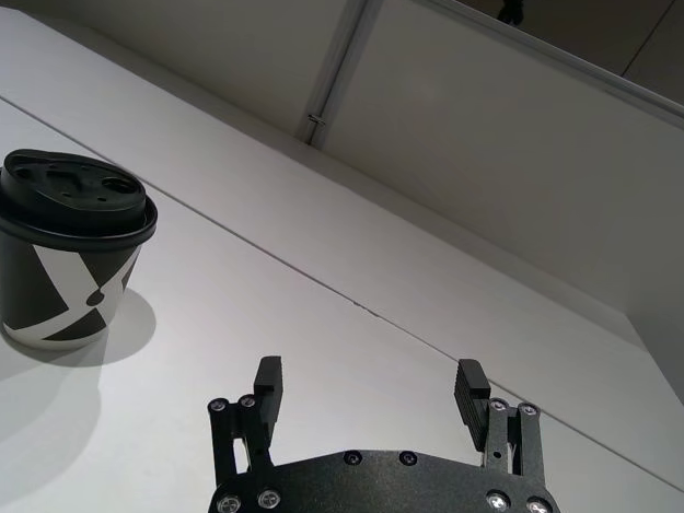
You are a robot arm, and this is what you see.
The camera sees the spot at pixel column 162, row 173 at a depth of 52 cm.
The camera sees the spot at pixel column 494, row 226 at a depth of 82 cm.
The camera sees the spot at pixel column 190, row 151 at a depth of 60 cm.
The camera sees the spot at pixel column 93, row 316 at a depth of 27 cm.
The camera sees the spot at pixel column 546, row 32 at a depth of 81 cm.
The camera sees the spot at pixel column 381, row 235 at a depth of 64 cm.
